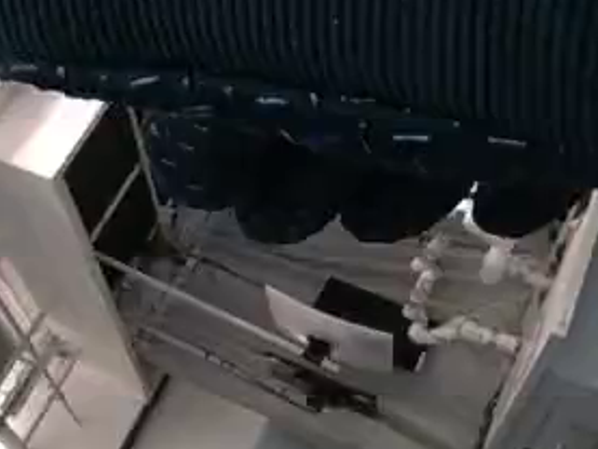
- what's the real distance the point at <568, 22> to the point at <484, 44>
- 0.7 cm
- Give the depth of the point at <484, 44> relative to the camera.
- 7.2 cm
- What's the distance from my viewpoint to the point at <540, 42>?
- 7.0 cm
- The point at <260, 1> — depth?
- 7.7 cm
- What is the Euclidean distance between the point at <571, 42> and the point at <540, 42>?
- 0.2 cm
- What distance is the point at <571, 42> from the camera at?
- 6.9 cm
